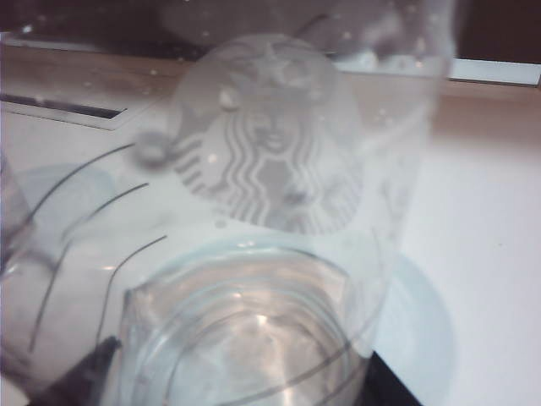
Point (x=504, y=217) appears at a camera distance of 18.5 centimeters.
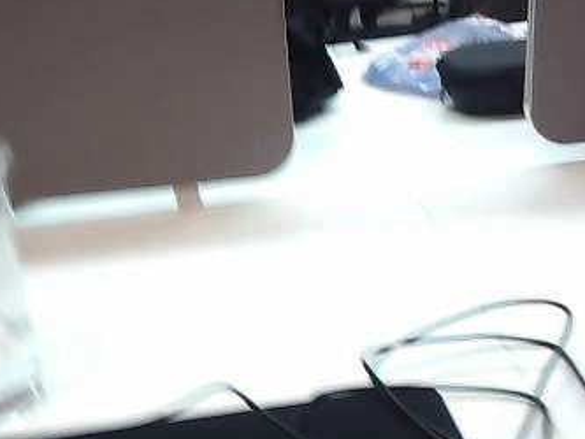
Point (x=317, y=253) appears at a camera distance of 60.2 centimeters.
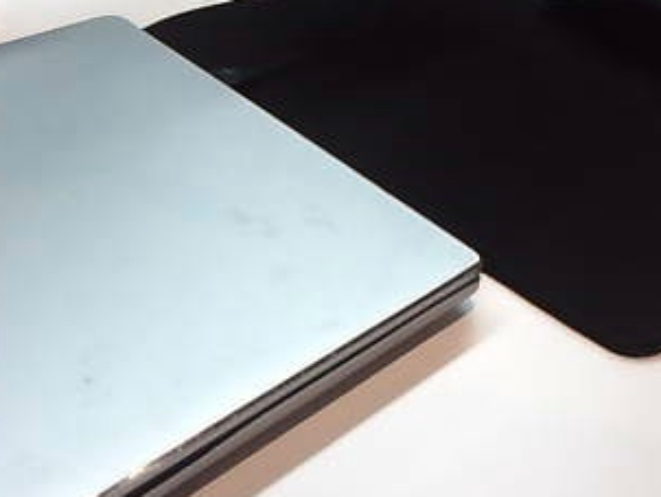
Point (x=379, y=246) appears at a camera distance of 32.1 centimeters.
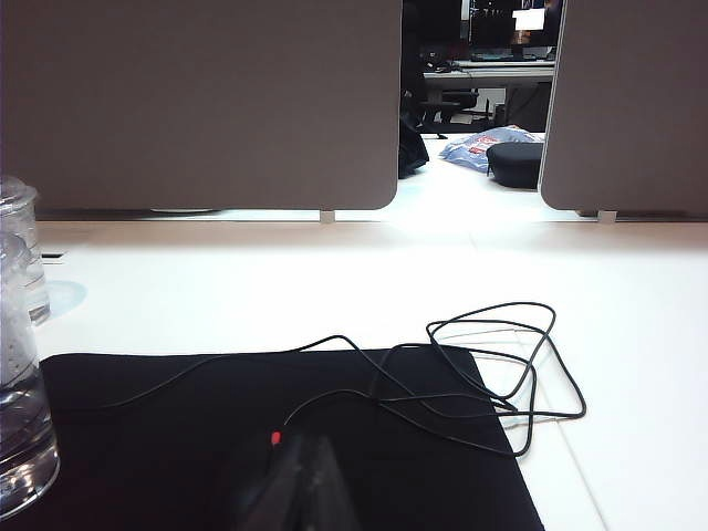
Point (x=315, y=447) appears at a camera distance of 31.8 centimeters.
